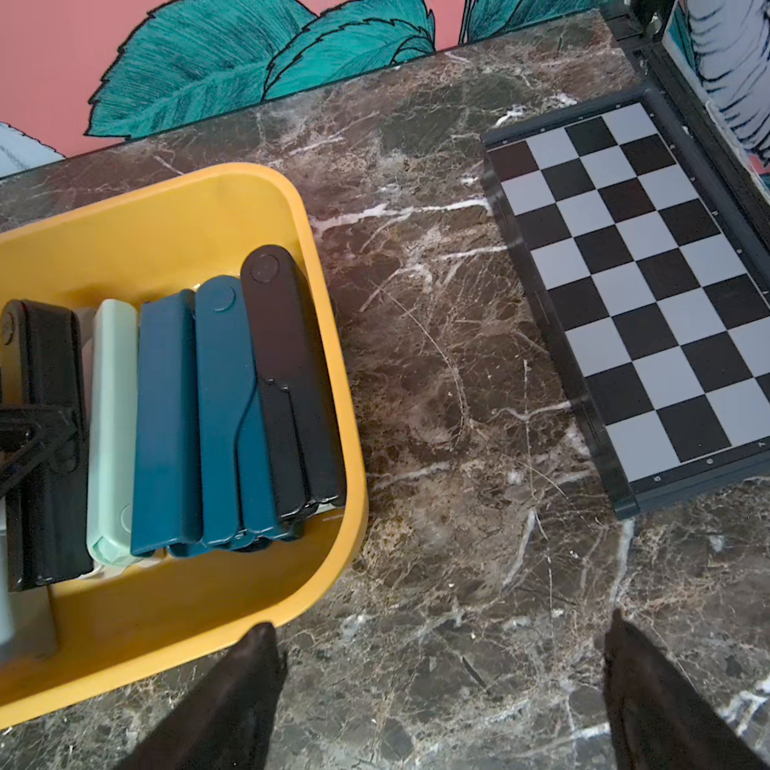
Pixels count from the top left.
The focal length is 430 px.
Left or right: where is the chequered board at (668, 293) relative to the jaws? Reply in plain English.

Right.

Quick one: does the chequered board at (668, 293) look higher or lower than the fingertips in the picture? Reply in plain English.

The chequered board at (668, 293) is higher in the picture.

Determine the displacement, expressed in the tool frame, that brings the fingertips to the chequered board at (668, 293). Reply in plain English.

Go 131 mm right, 26 mm up and 185 mm forward.

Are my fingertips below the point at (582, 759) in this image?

No.

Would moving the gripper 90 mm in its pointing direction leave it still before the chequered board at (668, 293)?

Yes

